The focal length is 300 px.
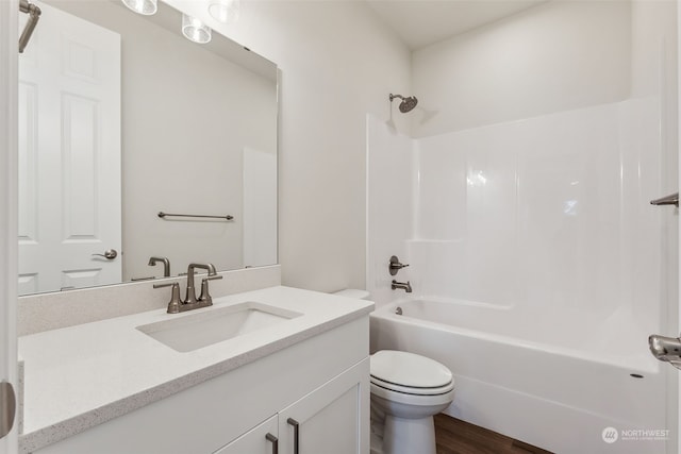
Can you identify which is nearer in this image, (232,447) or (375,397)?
(232,447)

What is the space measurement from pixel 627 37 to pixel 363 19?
1.67 m

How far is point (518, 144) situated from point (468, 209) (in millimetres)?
594

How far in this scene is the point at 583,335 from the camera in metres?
1.97

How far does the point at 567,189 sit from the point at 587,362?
119 cm

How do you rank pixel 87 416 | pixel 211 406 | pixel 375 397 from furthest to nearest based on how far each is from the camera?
pixel 375 397, pixel 211 406, pixel 87 416

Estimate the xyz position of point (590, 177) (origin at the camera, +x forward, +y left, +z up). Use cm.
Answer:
(201, -166, 33)

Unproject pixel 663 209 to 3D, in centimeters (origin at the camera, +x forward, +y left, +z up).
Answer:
(128, -137, 7)

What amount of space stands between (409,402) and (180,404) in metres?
1.01

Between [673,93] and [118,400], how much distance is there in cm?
174

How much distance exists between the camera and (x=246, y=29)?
1359 mm

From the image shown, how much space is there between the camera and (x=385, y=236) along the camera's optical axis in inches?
92.4

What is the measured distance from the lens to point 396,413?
1365 mm

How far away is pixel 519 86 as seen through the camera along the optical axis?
2.25 m

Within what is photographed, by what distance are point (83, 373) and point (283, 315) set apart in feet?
1.89

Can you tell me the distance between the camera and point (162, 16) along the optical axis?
110cm

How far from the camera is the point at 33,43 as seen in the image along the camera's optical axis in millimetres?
830

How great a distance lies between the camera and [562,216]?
6.84 feet

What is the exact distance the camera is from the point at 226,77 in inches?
51.8

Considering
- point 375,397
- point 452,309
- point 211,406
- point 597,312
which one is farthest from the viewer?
point 452,309

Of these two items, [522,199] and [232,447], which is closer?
[232,447]

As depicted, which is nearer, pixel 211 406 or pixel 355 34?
pixel 211 406

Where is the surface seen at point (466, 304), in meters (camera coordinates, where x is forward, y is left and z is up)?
(2.40, -1.01, -0.62)
